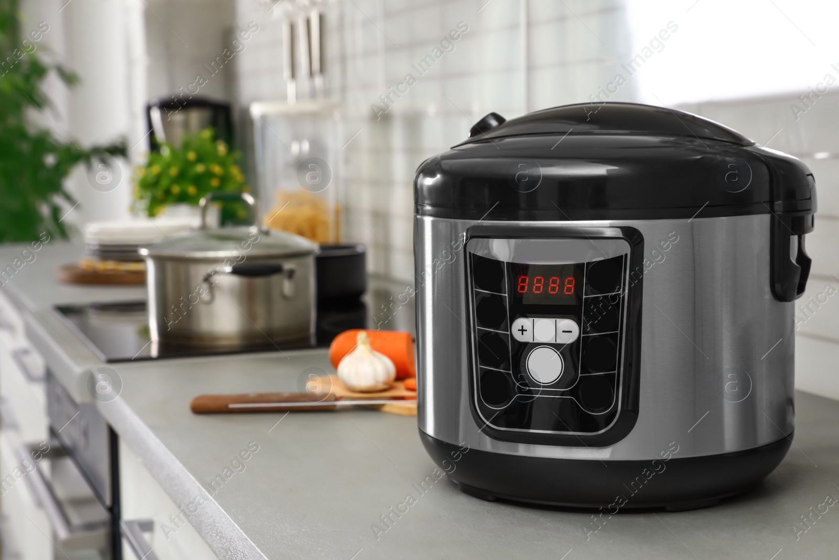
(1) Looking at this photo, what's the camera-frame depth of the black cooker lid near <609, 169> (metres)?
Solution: 1.073
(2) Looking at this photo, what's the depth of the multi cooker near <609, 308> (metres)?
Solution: 1.092
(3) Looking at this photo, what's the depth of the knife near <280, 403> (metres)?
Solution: 1.395
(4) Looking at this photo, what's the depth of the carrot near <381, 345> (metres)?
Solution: 1.490
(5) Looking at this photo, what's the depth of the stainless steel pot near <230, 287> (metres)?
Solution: 1.687
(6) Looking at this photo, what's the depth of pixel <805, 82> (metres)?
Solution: 1.416
